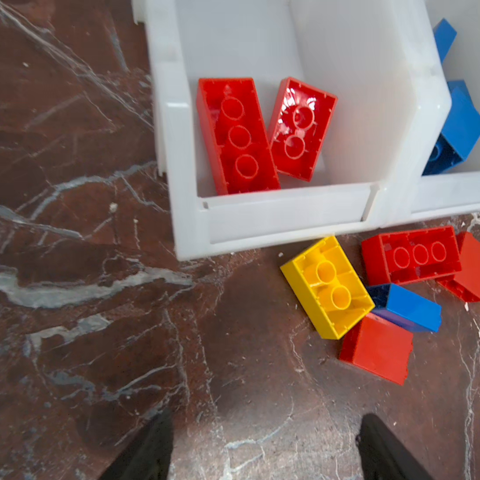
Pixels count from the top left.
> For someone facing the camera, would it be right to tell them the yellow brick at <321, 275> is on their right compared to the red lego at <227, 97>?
No.
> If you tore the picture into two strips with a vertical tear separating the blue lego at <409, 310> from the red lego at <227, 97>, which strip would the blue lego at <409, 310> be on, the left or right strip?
Right.
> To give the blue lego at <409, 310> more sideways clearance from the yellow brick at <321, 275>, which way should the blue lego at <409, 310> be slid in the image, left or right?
Right.
